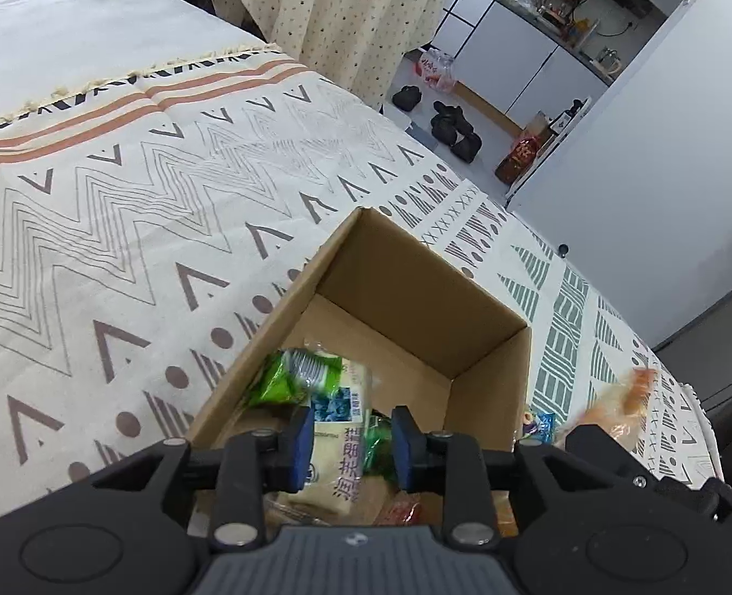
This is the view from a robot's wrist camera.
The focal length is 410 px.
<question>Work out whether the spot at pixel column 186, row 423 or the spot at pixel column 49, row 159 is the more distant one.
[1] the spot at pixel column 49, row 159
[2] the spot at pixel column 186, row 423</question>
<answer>[1]</answer>
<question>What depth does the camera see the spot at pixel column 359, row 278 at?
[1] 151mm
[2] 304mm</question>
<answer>[2]</answer>
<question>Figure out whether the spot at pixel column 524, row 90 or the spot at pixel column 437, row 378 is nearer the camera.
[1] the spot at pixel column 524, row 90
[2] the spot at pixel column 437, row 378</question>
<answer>[2]</answer>
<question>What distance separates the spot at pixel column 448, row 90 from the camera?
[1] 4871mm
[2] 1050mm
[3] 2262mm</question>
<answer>[3]</answer>
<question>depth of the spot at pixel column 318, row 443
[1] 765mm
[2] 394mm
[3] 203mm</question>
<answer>[3]</answer>
